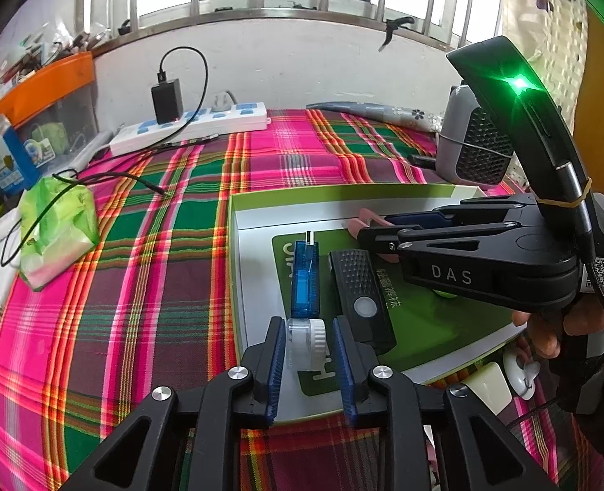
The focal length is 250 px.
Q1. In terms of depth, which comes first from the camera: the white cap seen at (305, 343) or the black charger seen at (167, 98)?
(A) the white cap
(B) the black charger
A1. A

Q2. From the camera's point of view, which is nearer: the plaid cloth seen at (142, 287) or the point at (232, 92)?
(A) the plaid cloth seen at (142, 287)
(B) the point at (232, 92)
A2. A

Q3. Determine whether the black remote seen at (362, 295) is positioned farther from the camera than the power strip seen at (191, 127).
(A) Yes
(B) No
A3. B

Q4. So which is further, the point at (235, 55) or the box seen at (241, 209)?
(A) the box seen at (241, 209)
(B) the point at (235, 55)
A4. B

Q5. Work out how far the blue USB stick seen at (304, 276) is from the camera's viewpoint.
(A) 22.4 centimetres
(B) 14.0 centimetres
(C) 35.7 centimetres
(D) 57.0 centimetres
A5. B

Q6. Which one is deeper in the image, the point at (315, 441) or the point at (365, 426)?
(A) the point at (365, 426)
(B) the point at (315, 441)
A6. B

